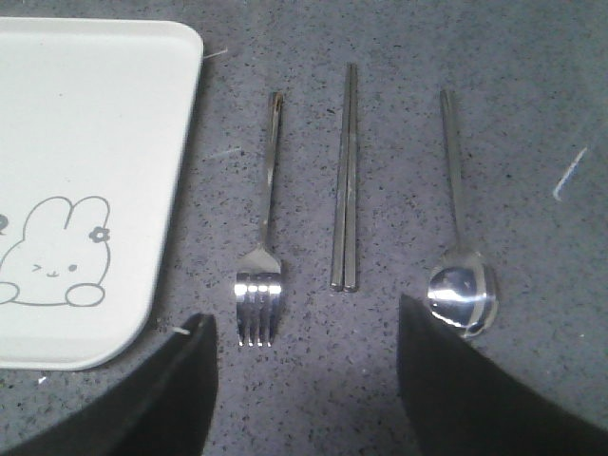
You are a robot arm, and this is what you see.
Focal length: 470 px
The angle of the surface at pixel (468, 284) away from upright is 84 degrees.
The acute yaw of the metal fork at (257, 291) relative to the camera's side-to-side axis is 89 degrees.
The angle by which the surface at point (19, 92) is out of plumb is 89 degrees.
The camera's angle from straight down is 32 degrees.
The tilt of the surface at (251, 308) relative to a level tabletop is 6 degrees.
